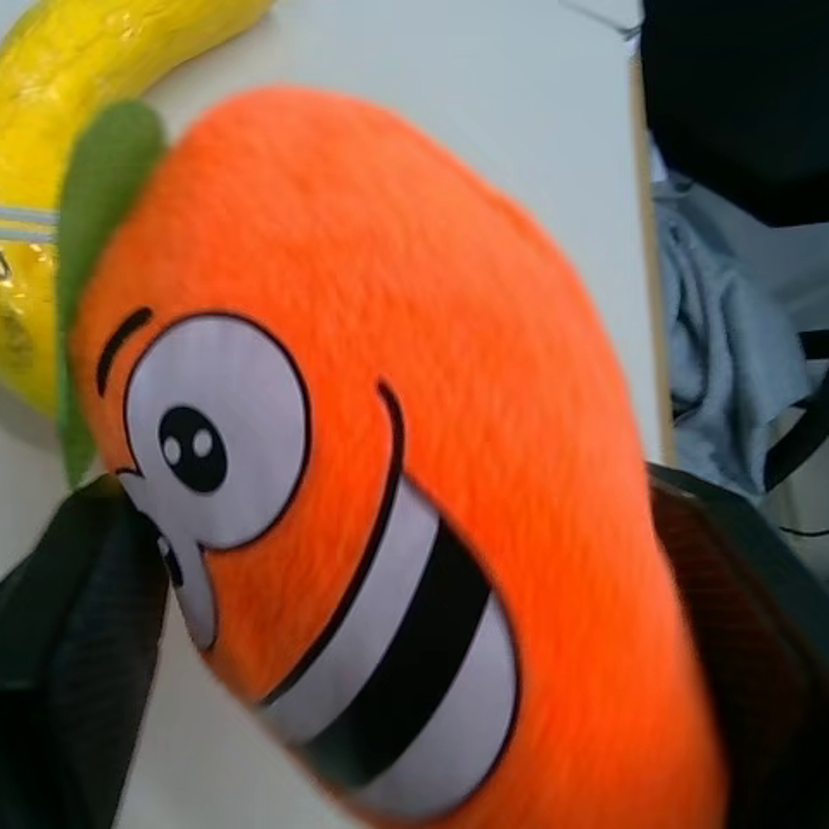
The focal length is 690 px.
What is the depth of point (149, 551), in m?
0.083
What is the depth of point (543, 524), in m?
0.059
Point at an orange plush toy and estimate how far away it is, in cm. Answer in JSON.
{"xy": [342, 372], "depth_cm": 6.2}
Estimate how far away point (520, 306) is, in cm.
6.4
